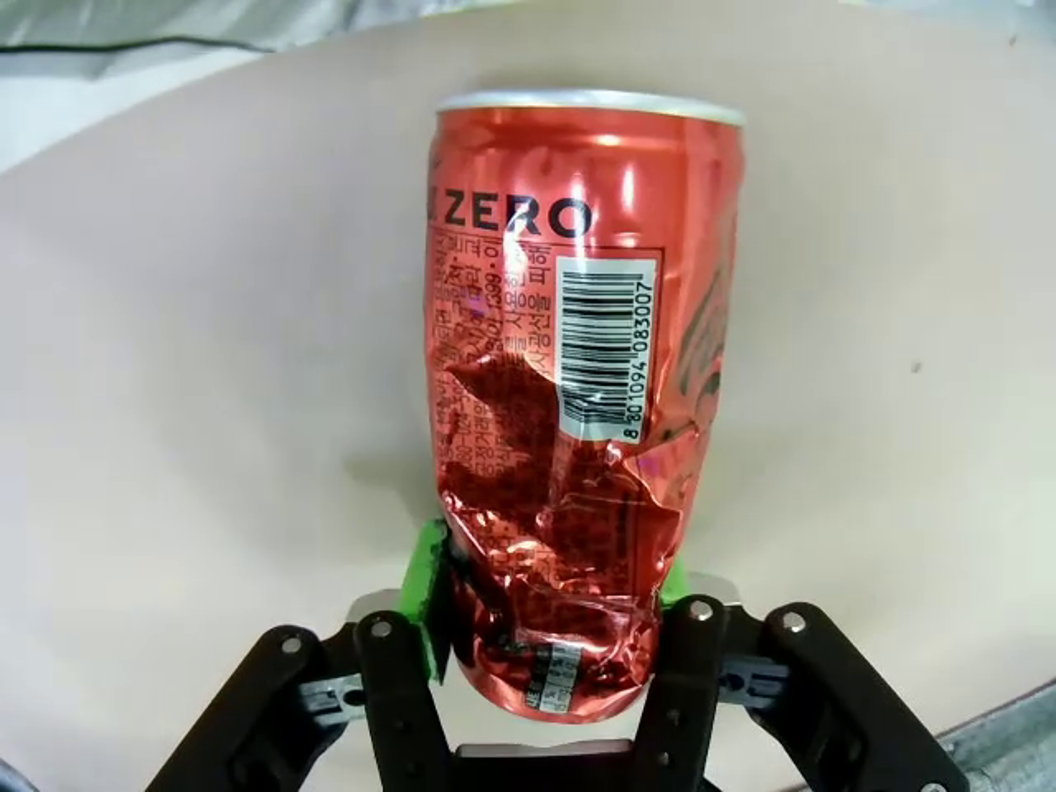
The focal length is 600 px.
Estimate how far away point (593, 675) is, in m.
0.116
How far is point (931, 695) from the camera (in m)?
0.210
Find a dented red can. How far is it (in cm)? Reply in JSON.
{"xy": [576, 380], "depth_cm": 9.1}
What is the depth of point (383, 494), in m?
0.149
